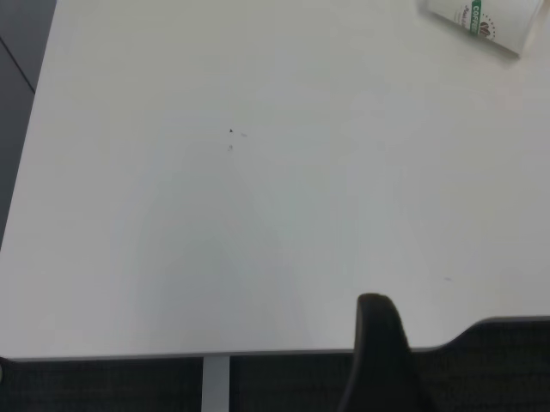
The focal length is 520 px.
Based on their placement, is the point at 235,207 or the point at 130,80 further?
the point at 130,80

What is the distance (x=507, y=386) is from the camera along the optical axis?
123.9 cm

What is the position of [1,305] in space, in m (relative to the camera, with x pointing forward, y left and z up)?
(0.485, 0.255, -0.086)

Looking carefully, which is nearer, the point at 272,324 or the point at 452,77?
the point at 272,324

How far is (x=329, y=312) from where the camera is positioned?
47.9 cm

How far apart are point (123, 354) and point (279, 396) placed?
84.0 cm

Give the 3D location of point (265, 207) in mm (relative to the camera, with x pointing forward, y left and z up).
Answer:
(528, 16, 5)

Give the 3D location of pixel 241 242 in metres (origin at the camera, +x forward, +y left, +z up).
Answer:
(0.511, 0.039, -0.029)

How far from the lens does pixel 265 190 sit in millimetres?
537

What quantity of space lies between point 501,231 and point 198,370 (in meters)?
0.951

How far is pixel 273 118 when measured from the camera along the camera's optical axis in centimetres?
57.7

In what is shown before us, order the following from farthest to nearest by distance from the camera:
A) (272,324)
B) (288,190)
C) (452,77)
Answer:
(452,77), (288,190), (272,324)

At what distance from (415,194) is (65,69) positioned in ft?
1.365

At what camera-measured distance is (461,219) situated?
1.705 ft

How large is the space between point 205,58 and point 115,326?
32.1 centimetres

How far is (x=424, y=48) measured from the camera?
0.619 m

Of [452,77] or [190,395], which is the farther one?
[190,395]

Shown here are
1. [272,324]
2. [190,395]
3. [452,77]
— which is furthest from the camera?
[190,395]

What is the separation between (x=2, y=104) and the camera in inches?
38.19

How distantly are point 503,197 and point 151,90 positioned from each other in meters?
0.393

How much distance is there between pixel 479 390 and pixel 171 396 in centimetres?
72.2

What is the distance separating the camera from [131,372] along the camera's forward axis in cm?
128.9

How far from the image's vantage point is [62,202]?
0.532 m
